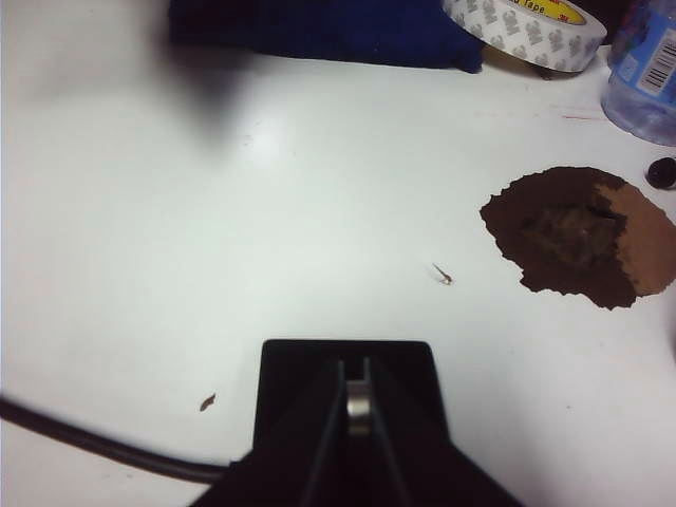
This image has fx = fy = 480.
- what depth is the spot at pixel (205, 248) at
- 14.4 cm from the camera.
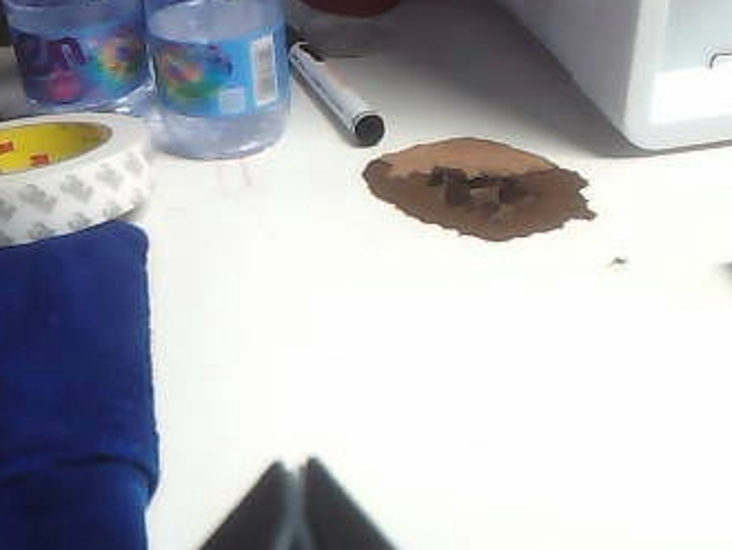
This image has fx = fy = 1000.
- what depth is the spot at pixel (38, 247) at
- 37.7 cm from the camera.
